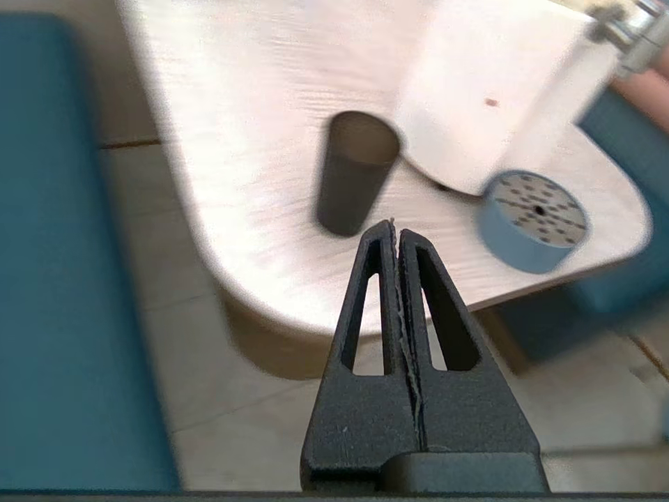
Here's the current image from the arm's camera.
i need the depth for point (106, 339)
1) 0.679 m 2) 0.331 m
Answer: 1) 0.679 m
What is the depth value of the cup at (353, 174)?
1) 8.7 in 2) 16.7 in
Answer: 2) 16.7 in
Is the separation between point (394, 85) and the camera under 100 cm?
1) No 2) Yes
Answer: 2) Yes
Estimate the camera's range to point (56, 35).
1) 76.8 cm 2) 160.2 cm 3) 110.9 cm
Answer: 3) 110.9 cm
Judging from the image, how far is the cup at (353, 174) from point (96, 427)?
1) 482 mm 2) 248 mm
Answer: 1) 482 mm
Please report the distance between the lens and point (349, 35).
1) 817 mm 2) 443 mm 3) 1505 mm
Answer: 1) 817 mm
